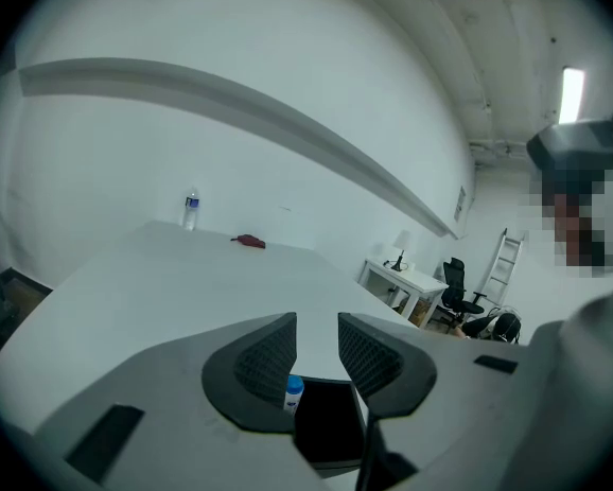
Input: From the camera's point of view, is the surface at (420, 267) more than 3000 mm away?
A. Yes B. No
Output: B
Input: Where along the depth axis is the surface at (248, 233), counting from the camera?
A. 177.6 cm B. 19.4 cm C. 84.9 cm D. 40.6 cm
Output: C
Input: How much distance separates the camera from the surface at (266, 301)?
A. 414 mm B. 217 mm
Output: A
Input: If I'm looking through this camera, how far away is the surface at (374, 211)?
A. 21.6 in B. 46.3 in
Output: B
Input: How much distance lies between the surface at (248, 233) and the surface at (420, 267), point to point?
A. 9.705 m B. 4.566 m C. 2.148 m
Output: C
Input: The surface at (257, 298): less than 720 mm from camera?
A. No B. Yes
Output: B
